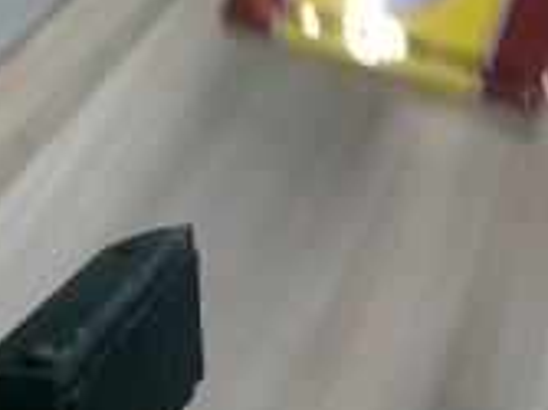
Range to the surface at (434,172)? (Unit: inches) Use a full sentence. From where the picture was taken, the surface at (434,172) is about 8 inches away.
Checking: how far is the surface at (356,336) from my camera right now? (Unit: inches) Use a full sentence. The range from the camera to the surface at (356,336) is 7 inches.
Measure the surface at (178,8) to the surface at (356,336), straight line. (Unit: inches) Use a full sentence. In the real scene, the surface at (178,8) and the surface at (356,336) are separated by 5 inches, point to point.
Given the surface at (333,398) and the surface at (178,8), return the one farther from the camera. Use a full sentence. Given the surface at (333,398) and the surface at (178,8), the farther one from the lens is the surface at (178,8).
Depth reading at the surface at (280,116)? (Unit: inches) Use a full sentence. From the lens, the surface at (280,116) is about 9 inches away.
